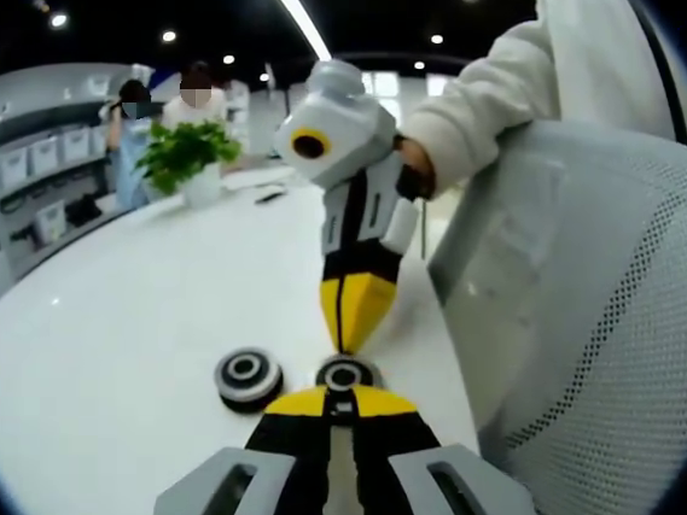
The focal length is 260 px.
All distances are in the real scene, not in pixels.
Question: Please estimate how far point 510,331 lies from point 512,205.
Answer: Straight line: 11.6 centimetres.

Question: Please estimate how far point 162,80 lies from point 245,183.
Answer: Straight line: 305.2 centimetres.

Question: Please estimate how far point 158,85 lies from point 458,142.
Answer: Straight line: 380.7 centimetres.

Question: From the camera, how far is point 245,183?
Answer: Estimated at 102.6 centimetres.

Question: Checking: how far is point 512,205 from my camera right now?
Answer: Maybe 20.2 centimetres.

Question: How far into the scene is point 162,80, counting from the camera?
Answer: Maybe 214.3 centimetres.

